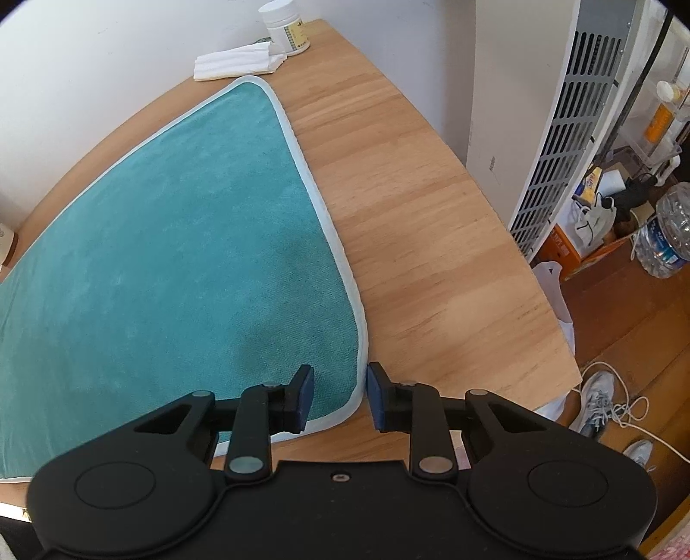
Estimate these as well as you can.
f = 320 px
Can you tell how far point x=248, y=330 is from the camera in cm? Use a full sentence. The image puts point x=248, y=330 at a depth of 19.2 cm.
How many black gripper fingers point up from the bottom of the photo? There are two black gripper fingers.
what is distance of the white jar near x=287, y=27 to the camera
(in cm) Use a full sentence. The white jar near x=287, y=27 sits 25.5 cm from the camera.
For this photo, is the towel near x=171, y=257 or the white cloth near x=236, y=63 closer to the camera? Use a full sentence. Weighing the towel near x=171, y=257 against the white cloth near x=236, y=63 for camera distance, the nearer is the towel.
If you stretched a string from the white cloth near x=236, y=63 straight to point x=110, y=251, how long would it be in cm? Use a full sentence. The segment joining the white cloth near x=236, y=63 and point x=110, y=251 has a length of 25.4 cm.
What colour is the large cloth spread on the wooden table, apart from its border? The large cloth is teal.
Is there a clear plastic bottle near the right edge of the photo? Yes, there is.
